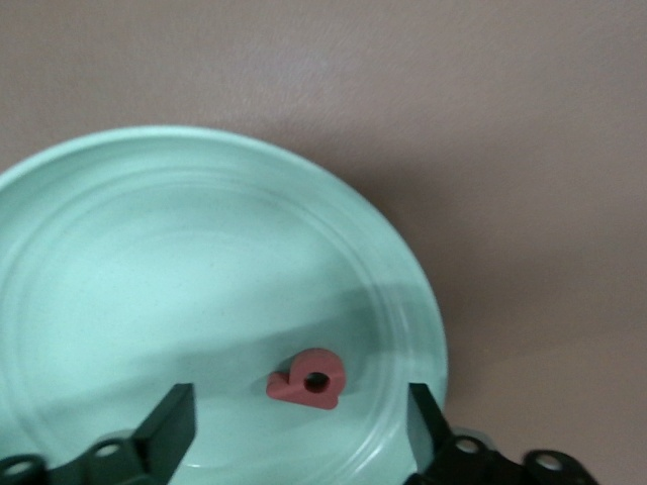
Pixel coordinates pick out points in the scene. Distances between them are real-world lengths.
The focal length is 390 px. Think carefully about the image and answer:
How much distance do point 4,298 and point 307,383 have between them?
0.125 m

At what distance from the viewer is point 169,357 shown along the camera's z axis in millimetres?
168

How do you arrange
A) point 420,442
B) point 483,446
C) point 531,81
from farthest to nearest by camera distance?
point 531,81 → point 420,442 → point 483,446

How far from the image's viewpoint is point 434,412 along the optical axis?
12.7 centimetres

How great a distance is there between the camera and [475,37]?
148 mm

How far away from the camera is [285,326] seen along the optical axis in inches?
6.58

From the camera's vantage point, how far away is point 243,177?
144 millimetres

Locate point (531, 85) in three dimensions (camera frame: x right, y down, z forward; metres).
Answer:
(0.081, -0.064, 0.154)

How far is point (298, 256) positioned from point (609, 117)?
5.45 inches

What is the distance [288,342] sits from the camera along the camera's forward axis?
169mm

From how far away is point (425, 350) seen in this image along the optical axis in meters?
0.157

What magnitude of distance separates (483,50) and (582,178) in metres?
0.068

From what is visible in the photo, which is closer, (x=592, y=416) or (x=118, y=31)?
(x=118, y=31)

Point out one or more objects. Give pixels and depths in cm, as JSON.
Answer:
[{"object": "green plate", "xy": [152, 252], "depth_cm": 15.6}]

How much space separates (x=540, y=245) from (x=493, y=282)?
1.01 inches

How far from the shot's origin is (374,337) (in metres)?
0.167

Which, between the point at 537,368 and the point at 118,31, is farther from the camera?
the point at 537,368

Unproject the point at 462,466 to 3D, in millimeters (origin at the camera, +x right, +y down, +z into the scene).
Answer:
(34, 55, 98)
